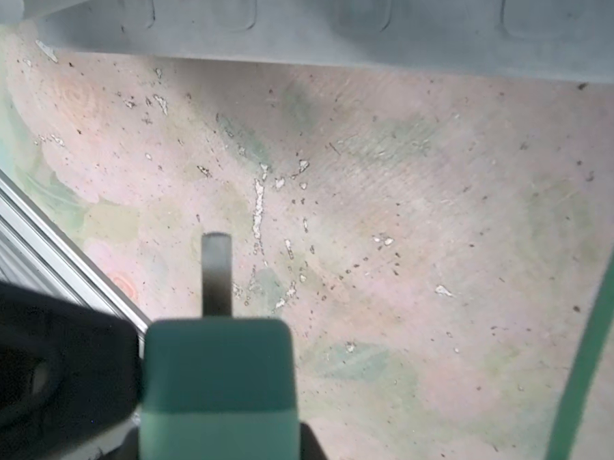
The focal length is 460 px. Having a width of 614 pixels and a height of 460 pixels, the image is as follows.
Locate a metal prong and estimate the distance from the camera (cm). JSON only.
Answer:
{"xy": [216, 275], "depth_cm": 9.3}

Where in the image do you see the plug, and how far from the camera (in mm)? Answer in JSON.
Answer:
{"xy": [216, 439], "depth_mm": 74}

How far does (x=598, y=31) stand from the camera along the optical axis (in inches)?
4.76

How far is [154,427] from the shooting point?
0.073 meters

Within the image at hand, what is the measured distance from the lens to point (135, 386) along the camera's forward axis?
7.8cm

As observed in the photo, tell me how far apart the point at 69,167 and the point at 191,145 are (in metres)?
0.102

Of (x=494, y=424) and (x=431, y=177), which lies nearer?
(x=431, y=177)

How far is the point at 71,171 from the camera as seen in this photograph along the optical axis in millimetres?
268

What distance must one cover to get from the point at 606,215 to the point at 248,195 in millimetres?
135

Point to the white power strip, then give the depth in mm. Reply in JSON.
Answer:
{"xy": [469, 19], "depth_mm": 127}

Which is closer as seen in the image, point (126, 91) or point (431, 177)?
point (431, 177)

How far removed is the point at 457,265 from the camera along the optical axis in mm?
206

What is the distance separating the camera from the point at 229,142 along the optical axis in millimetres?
213

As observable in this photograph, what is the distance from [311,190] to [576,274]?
0.099 m

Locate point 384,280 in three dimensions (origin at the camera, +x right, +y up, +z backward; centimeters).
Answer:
(3.2, -2.1, -22.4)

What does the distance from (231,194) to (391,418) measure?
14.4 cm

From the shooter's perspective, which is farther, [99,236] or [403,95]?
[99,236]

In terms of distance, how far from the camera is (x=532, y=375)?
223 millimetres

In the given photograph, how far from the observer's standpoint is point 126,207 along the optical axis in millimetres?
266

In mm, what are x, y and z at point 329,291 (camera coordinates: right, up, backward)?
(9, -28, -240)
